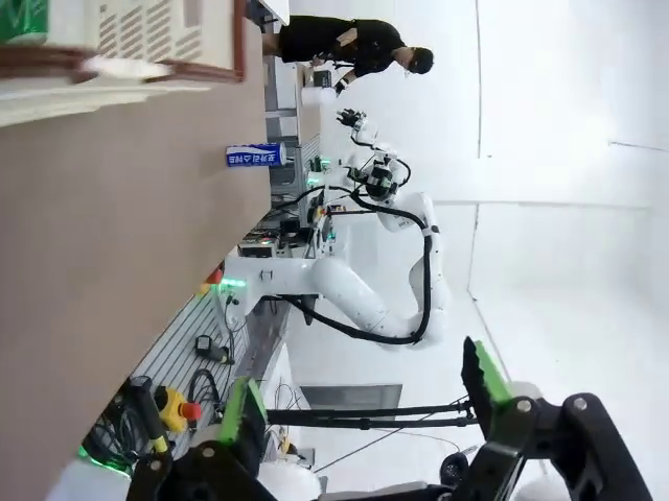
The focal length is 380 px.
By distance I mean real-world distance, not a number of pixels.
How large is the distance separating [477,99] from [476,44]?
61.7 cm

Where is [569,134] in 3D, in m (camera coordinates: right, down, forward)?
(2.639, -1.379, 3.530)

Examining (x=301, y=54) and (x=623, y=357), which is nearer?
(x=301, y=54)

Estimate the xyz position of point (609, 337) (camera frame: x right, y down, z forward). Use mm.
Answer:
(2952, 869, 3232)

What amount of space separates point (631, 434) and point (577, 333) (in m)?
1.435

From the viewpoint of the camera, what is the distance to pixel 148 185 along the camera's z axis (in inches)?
20.24

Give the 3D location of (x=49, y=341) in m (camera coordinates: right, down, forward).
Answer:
(-0.294, 0.088, 0.306)

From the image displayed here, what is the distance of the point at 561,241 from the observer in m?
4.015

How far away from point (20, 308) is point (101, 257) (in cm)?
14.8

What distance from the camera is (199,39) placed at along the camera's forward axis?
1.074 ft

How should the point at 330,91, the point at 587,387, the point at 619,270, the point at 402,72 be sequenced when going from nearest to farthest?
the point at 330,91, the point at 587,387, the point at 402,72, the point at 619,270

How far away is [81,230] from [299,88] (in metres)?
2.123

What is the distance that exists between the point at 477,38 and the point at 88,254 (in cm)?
415.5

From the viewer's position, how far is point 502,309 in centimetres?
406.3

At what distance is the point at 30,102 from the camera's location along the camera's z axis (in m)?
0.184

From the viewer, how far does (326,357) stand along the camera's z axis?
3.833 metres

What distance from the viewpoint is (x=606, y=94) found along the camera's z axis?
324.6 centimetres

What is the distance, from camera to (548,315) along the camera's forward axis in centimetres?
379.6

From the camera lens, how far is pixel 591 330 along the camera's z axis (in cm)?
341.3

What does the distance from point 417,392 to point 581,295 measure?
2552 millimetres

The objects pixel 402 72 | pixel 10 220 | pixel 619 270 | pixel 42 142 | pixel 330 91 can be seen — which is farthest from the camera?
pixel 619 270

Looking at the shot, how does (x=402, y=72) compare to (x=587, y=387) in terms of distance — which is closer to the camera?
(x=587, y=387)
